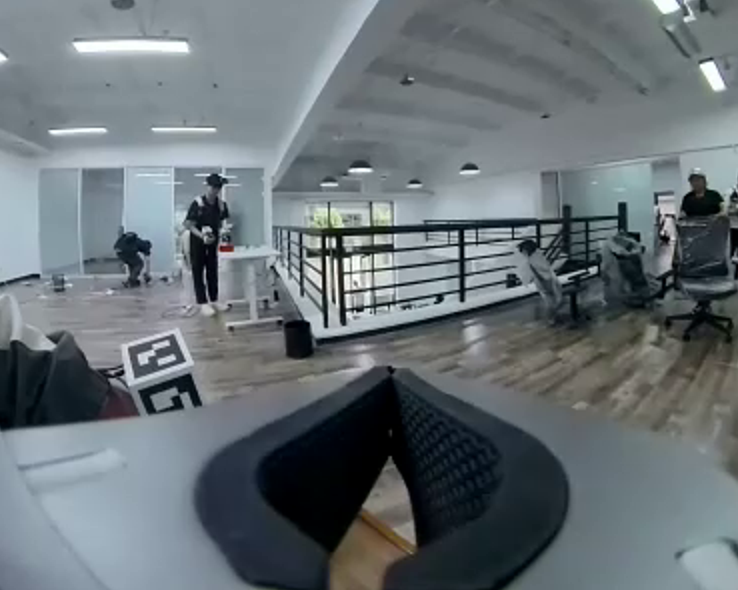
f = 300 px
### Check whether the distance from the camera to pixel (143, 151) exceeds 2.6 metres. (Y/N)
Y

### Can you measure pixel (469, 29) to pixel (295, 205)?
about 3.96 metres

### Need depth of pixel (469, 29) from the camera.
about 2.58 metres

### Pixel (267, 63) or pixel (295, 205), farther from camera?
pixel (295, 205)

